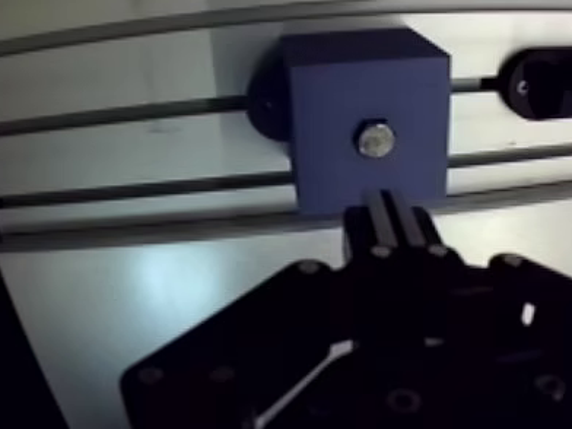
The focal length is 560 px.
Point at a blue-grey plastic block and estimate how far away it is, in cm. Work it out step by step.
Location: (369, 75)
Opposite edges: (292, 126), (448, 111)
Size in pixels = √((448 - 292)² + (126 - 111)²) = 157 px
Actual size ≈ 7.4 cm
Depth = focal length · actual size / size in pixels = 560 · 7.4 / 157 = 26.4 cm
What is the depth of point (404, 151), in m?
0.26
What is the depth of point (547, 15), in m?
0.31
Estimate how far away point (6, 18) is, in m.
0.29
